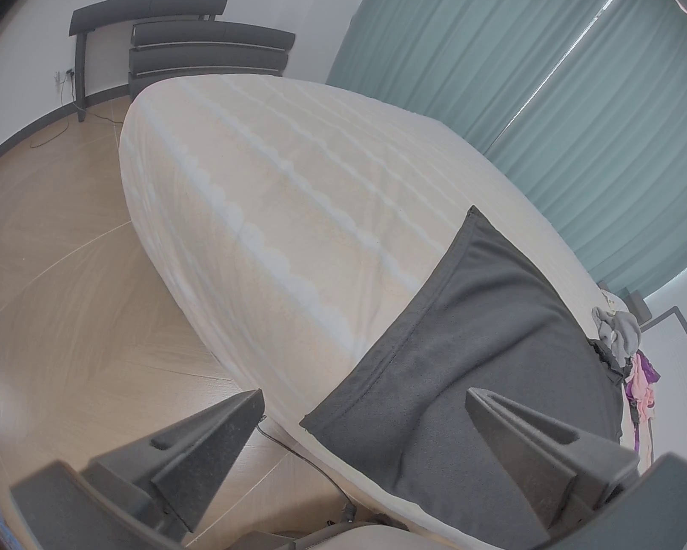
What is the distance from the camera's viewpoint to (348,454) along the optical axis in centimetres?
11.2

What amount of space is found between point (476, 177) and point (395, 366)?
24.32 inches

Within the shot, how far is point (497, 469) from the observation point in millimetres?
105

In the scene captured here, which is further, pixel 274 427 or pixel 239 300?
pixel 274 427

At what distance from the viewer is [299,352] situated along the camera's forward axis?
145mm

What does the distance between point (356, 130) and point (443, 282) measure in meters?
0.316

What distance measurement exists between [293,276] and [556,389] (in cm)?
31.8

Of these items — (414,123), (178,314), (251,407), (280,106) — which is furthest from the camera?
(414,123)

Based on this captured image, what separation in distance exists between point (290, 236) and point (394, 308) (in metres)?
0.096

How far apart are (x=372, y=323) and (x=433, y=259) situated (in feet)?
0.361

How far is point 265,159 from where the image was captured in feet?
0.678

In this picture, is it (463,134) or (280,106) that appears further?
(463,134)

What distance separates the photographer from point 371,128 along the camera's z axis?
390 millimetres

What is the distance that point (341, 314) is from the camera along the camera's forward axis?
0.480 feet

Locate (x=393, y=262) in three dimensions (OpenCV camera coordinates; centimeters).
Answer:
(4.4, -1.1, 18.9)

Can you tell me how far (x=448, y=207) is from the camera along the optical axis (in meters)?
0.310

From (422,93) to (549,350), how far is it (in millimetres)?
1915

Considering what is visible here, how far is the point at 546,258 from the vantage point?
432 millimetres

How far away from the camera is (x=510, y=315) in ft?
0.673

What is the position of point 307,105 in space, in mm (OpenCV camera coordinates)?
(-71, -307, 347)

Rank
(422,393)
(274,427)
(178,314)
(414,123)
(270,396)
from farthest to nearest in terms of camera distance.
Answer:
1. (414,123)
2. (178,314)
3. (274,427)
4. (270,396)
5. (422,393)

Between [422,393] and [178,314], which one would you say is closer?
[422,393]

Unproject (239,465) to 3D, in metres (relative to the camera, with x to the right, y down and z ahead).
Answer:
(-0.230, 0.390, 0.346)
